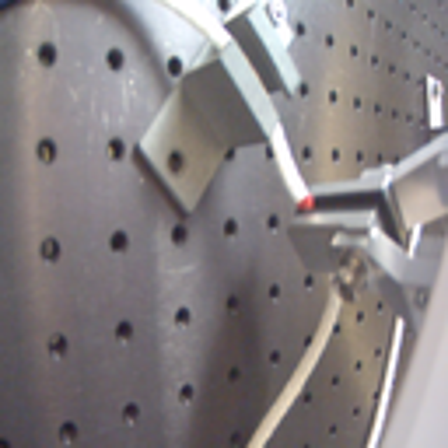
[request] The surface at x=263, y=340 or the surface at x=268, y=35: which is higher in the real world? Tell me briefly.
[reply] It's the surface at x=268, y=35.
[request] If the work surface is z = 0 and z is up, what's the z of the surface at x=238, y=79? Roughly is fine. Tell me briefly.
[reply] It's 1 inch up.
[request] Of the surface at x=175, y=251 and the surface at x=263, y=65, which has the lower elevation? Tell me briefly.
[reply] The surface at x=175, y=251 is lower.
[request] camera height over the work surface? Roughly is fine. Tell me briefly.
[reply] The camera is at 5 inches.
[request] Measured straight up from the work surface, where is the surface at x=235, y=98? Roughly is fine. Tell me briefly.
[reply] It's 1 inch up.
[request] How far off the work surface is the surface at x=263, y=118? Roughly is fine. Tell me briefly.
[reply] It's 1 inch up.
